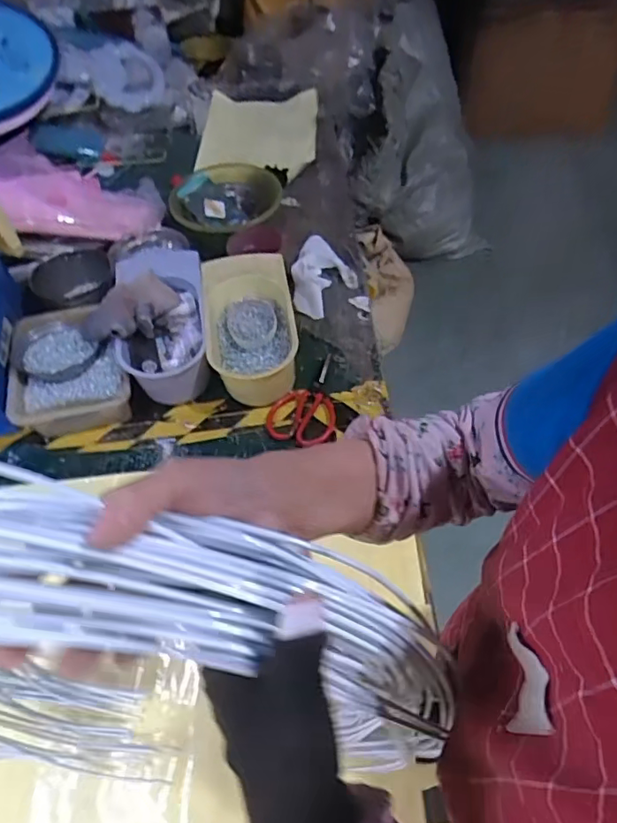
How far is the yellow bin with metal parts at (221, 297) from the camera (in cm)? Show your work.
Endpoints: (245, 254), (256, 407)
Physical size ≈ 25.8 cm
Apparent size = √((256 − 245)² + (407 − 254)²) = 153 px
Focal length ≈ 540 px
Distance from the camera = focal length × physical size / apparent size = 540 × 25.8 / 153 = 91.1 cm
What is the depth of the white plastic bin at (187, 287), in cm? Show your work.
Endpoints: (155, 247), (168, 406)
Physical size ≈ 27.2 cm
Apparent size = √((168 − 155)² + (406 − 247)²) = 160 px
Distance from the camera = focal length × physical size / apparent size = 540 × 27.2 / 160 = 91.8 cm
